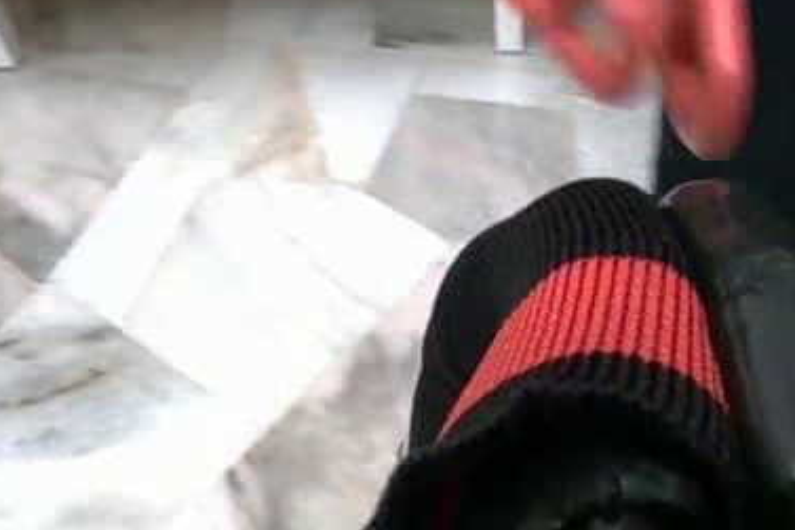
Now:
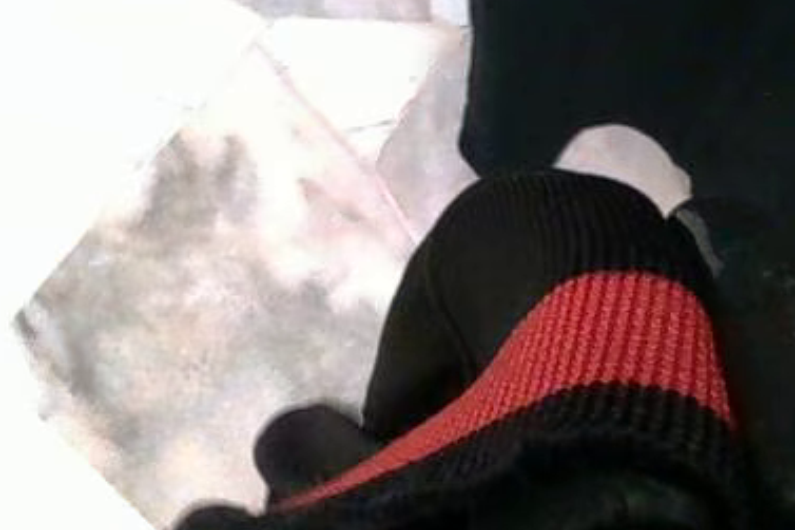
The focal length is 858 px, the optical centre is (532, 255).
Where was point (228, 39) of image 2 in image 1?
[420, 256]
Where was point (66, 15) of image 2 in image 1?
[294, 234]
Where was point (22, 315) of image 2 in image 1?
[231, 472]
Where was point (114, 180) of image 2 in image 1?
[319, 364]
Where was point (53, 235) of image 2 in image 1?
[265, 406]
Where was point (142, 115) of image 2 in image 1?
[346, 313]
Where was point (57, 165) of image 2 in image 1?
[274, 350]
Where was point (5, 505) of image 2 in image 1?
out of view
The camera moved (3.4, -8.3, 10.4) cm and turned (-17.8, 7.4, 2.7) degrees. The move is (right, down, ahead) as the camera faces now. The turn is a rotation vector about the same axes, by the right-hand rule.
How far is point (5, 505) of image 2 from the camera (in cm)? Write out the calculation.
In image 1: out of view, so can't triangulate
Depth by eye ≈ 67.3 cm
